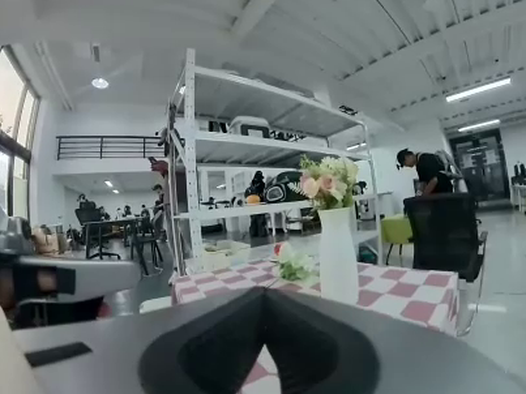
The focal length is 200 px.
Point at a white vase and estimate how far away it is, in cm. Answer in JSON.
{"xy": [338, 266], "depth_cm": 42.6}
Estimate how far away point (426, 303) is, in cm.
34.3
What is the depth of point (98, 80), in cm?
352.8
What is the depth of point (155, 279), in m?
2.129
